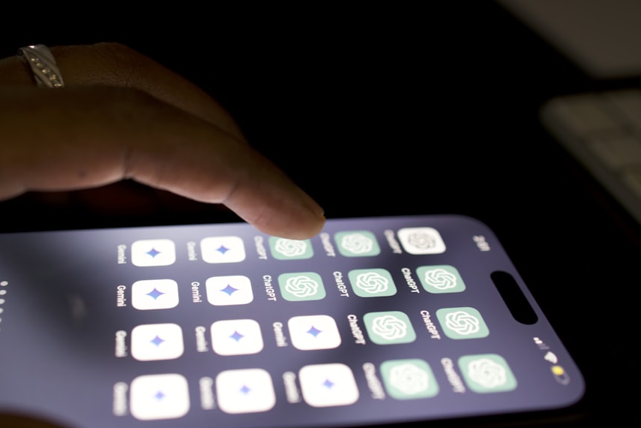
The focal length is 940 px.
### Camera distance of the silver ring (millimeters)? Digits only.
213

